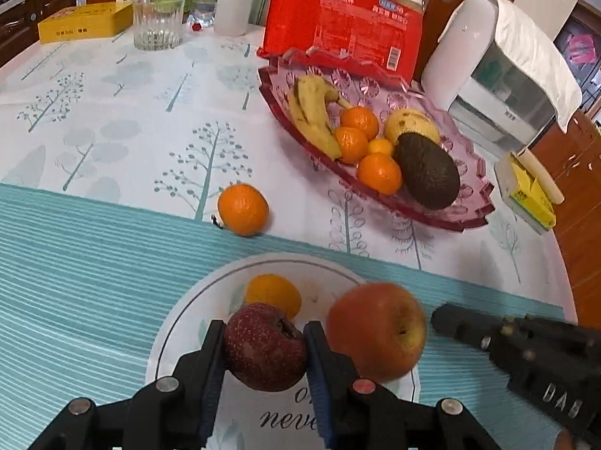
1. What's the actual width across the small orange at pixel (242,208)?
Just about 34 mm.
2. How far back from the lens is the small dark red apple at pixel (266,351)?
It's roughly 98 mm from the lens.
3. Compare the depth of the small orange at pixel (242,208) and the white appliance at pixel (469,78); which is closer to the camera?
That would be the small orange.
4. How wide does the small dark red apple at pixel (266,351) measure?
30 mm wide.
